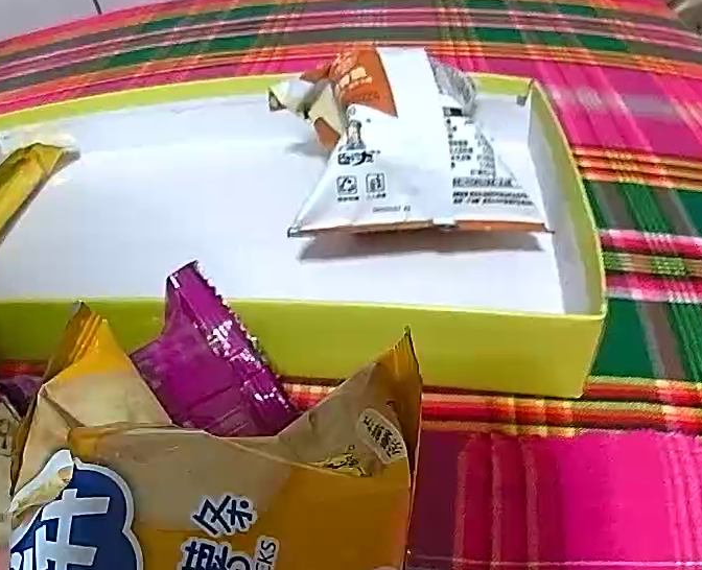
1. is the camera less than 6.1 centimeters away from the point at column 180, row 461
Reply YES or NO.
NO
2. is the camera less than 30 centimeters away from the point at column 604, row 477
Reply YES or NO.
YES
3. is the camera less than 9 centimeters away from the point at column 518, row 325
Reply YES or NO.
NO
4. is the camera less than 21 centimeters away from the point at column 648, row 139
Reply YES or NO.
NO
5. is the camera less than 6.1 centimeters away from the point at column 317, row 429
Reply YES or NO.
NO
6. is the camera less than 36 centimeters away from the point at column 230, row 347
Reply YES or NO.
YES
